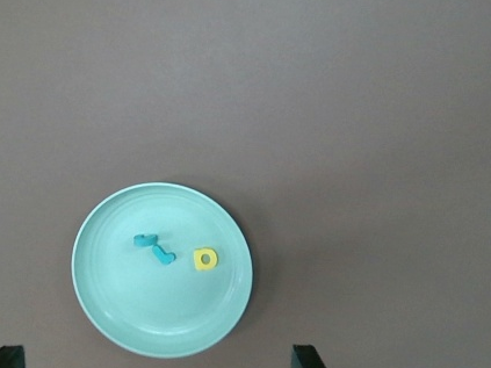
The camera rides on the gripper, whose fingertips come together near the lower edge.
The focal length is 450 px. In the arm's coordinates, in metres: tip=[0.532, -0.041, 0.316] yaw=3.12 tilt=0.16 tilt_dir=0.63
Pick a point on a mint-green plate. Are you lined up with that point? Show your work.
Mint-green plate: at (170, 310)
Spot straight below the gripper: (216, 186)
Error right in the picture ≈ -0.053 m
Error up in the picture ≈ -0.141 m
Picture right, in the arm's axes = (cos(yaw), sin(yaw)) = (cos(3.12), sin(3.12)) = (-1.000, 0.022)
Picture up, in the arm's axes = (-sin(yaw), cos(yaw)) = (-0.022, -1.000)
Move = error right × picture right + error up × picture up = -0.053 × (-1.000, 0.022) + (-0.141) × (-0.022, -1.000) = (0.056, 0.140) m
New position = tip + move = (0.532, -0.041) + (0.056, 0.140) = (0.588, 0.099) m
Length of the move = √(0.056² + 0.140²) = 0.151 m
Lined up (within 0.02 m)? 0.151 ≥ 0.02, so no
